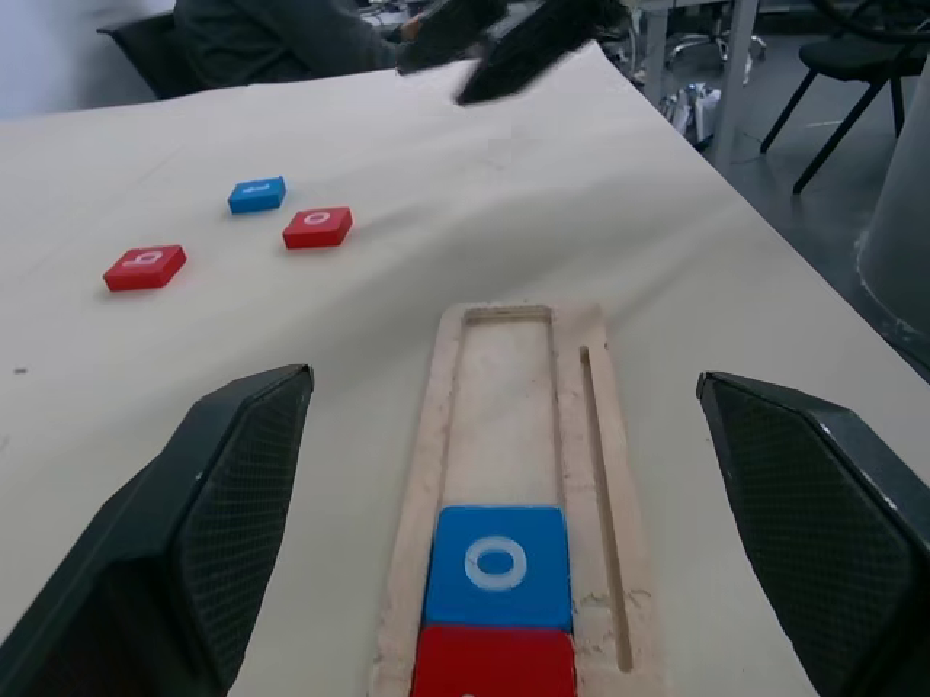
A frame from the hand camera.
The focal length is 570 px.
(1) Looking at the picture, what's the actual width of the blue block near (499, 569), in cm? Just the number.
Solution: 2.9
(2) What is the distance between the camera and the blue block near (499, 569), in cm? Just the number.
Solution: 12.1
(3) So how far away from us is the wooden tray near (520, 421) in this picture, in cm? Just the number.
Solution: 16.4
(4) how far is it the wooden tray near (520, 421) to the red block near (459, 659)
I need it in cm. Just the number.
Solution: 7.1
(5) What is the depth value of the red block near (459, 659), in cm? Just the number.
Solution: 10.7
